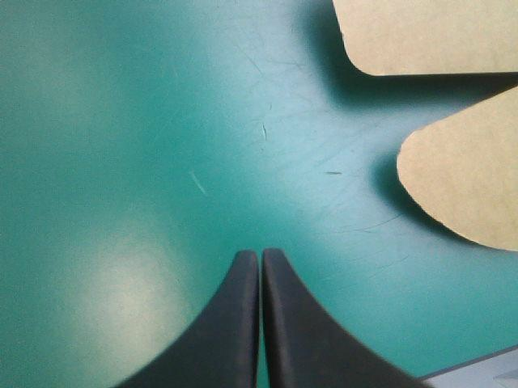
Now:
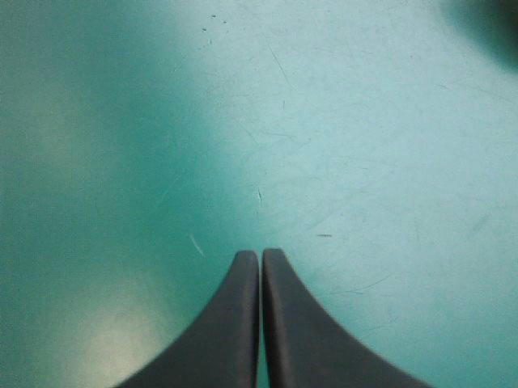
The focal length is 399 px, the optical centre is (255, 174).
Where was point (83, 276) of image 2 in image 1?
[81, 214]
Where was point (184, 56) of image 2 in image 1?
out of view
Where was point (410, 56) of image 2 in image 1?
out of view
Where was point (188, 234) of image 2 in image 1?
[189, 172]
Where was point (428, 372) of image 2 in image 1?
[436, 309]
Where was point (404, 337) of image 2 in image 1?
[413, 275]
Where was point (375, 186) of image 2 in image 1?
[390, 119]
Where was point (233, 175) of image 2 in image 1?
[236, 108]
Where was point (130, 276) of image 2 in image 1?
[130, 214]
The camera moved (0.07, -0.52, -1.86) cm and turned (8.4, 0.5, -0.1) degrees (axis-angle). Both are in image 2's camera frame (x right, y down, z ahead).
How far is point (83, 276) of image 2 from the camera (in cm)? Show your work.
Match in image 1: (81, 214)
Lens distortion: small
Corrected for the turn = (81, 214) rotated by (-8.4, -0.5, 0.1) degrees = (72, 274)
Disparity in x = 72 − 83 = -11 px
Pixels from centre = 72 − 255 = -183 px
Depth = (focal length × move right − pixels from centre × move ahead) ÷ disparity = (399 × 0.07 − (-183) × (-1.86)) ÷ (-11) = (27.93 − 340.38) ÷ (-11) = -312.45 ÷ (-11) = 28.4 cm
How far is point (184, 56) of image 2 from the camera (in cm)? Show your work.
Match in image 1: out of view, so can't triangulate
Depth ≈ 31.0 cm
